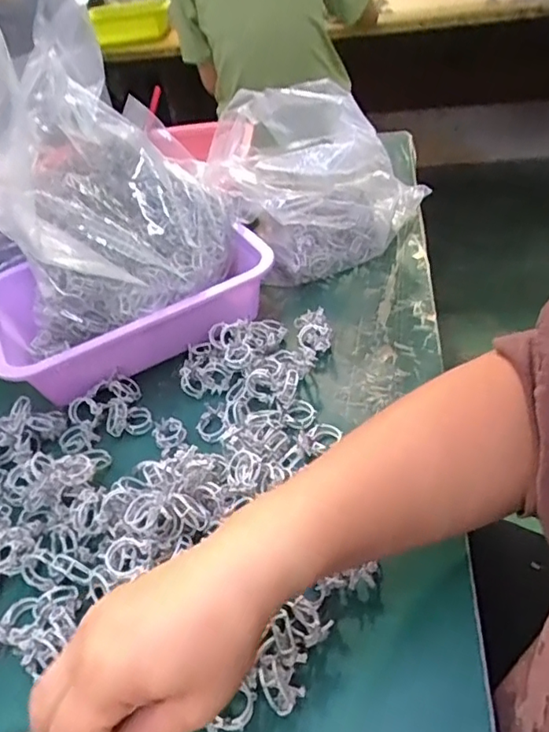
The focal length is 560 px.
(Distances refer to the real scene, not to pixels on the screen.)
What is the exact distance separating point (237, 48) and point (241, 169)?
701 millimetres

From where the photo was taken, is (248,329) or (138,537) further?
(248,329)

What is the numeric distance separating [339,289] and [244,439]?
0.776ft

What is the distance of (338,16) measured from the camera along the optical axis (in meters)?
1.114

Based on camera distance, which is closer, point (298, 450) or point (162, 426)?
point (298, 450)

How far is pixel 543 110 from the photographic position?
2025 mm

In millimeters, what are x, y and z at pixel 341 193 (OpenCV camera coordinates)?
(71, -183, 599)

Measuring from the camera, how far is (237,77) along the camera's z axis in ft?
3.873

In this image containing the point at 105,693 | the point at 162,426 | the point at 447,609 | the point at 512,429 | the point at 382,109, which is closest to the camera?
the point at 105,693

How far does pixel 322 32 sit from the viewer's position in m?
1.072

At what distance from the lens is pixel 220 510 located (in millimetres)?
384

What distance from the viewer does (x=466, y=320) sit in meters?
1.536

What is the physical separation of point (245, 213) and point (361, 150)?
0.134m

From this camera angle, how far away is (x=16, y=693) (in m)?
0.339

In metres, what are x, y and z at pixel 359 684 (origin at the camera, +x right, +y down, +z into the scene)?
(0.048, 0.178, 0.315)

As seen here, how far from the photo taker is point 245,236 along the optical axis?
55.6cm

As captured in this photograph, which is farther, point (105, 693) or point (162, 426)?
point (162, 426)

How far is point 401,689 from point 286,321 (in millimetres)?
345

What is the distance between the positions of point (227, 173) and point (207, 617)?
48.0 centimetres

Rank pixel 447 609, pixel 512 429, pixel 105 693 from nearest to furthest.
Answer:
1. pixel 105 693
2. pixel 512 429
3. pixel 447 609

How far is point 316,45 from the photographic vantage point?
3.574 ft

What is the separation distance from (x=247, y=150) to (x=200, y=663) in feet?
1.961

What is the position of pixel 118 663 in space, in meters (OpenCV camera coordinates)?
(-0.063, 0.119, 0.226)
